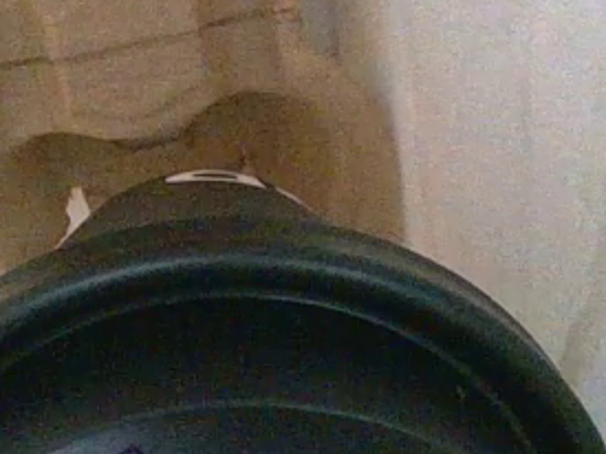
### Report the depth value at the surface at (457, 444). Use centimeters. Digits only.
7.7

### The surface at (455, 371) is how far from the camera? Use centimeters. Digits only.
9.1

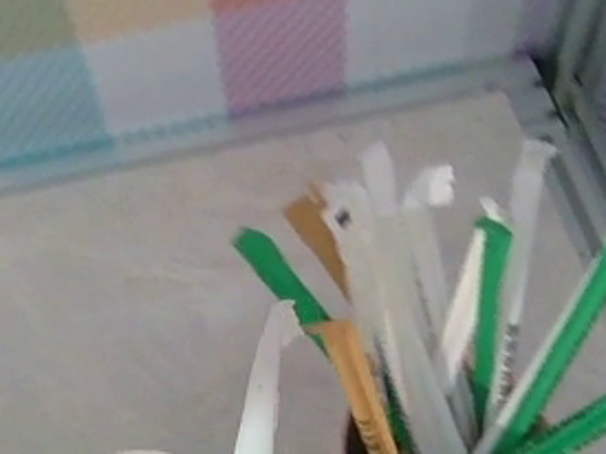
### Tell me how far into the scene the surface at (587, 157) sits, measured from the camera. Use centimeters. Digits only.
61.6

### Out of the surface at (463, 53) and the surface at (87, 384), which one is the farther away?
surface at (463, 53)

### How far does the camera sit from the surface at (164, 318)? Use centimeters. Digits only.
53.8

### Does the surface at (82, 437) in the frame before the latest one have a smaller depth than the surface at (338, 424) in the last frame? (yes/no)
Yes

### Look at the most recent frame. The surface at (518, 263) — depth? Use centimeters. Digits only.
35.8

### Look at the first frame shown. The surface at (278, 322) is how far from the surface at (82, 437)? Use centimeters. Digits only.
2.3

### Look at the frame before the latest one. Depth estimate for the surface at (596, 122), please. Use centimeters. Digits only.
24.6

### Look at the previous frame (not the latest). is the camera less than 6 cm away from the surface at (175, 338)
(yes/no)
No

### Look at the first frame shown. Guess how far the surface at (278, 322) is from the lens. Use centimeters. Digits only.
8.4

